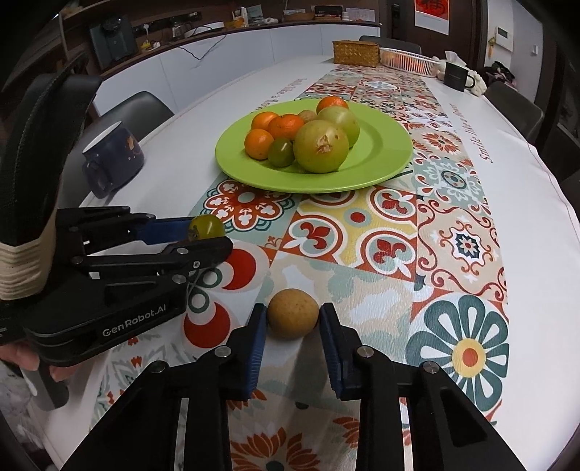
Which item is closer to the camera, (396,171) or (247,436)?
(247,436)

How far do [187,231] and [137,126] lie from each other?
0.45m

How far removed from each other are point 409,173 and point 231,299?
7.92 inches

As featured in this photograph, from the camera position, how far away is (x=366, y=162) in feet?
0.63

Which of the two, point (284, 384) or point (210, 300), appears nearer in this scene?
point (284, 384)

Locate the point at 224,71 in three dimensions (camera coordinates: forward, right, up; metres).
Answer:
(0.997, -0.418, 1.084)

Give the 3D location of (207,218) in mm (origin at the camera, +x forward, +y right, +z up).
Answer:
(151, -62, 22)

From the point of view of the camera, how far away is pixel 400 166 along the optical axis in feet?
0.56

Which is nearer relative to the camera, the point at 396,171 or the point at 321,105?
the point at 396,171

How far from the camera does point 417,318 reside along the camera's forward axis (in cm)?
12.0

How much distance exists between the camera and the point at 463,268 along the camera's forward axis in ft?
0.44

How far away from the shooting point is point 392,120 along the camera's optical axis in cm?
22.6

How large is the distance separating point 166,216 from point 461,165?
1.123ft

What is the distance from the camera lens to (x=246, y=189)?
0.20 metres

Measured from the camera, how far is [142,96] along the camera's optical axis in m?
0.36

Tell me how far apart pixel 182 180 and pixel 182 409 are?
0.753ft

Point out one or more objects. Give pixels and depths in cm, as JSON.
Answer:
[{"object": "green plate", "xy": [380, 160], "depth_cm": 18.8}, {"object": "small green tomato", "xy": [206, 226], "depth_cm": 14.7}, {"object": "small brown round fruit", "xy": [293, 313], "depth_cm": 11.1}, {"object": "dark blue mug", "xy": [114, 155], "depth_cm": 21.4}]

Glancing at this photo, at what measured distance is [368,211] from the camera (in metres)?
0.17
